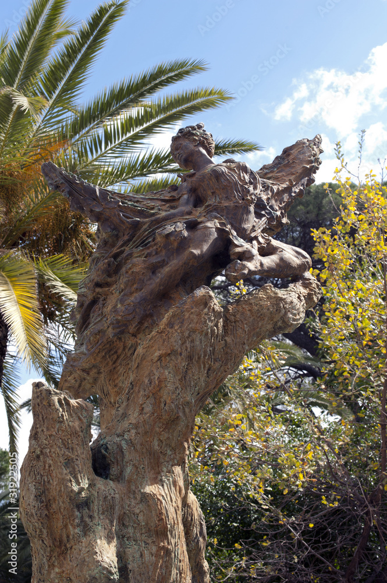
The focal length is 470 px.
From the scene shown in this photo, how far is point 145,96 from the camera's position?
7113 mm

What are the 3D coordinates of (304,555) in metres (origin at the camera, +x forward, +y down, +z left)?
(4.95, 2.77, -1.17)

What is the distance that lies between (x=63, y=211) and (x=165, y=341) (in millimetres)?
4875

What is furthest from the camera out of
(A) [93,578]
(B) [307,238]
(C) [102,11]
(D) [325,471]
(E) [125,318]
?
(B) [307,238]

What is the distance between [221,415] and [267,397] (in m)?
2.56

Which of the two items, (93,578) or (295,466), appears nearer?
(93,578)

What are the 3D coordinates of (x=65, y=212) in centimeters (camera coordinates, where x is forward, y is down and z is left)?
(695, -116, 189)

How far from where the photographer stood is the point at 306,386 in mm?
10547

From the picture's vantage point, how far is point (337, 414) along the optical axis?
868 centimetres

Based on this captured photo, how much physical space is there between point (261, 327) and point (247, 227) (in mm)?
796

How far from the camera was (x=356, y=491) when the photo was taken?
471 cm

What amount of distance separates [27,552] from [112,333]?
6.85 metres

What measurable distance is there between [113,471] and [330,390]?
3.89 meters

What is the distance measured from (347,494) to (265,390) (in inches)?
57.7

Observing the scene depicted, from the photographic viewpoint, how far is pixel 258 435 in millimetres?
5273

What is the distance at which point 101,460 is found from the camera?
7.82 feet

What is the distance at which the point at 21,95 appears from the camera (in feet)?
18.2

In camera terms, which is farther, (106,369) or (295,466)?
(295,466)

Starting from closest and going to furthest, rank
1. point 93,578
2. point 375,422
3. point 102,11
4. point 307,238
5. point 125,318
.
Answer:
point 93,578 → point 125,318 → point 375,422 → point 102,11 → point 307,238

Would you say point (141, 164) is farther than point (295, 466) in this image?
Yes

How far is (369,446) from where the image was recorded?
18.2 feet

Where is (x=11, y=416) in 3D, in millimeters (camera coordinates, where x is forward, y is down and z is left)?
(6766, 1793, 2617)

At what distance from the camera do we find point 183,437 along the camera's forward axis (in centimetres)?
258
